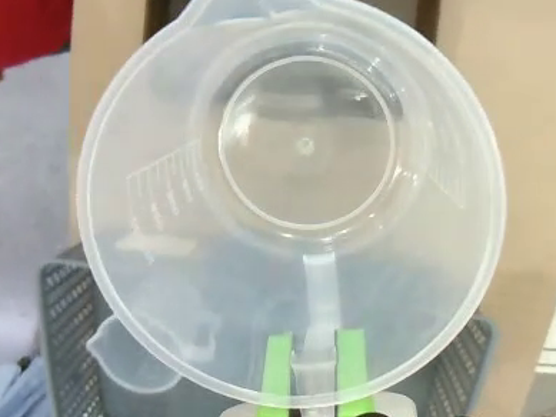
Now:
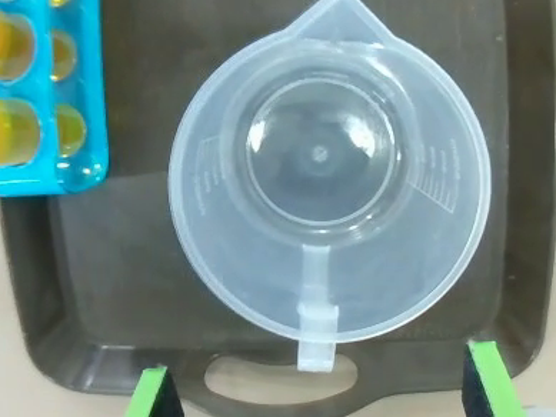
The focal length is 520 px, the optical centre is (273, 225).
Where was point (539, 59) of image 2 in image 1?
out of view
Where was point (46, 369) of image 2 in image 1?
hidden
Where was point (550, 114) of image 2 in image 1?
out of view
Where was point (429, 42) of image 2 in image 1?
out of view
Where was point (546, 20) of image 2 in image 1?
out of view
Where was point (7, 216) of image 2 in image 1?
out of view
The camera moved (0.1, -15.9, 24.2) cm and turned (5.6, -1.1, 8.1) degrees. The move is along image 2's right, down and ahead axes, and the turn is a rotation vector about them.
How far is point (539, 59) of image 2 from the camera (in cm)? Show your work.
Same point in image 1: out of view, so can't triangulate
Depth: about 22.2 cm
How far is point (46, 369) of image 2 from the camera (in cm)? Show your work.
Same point in image 1: hidden, so can't triangulate
Depth: about 27.2 cm
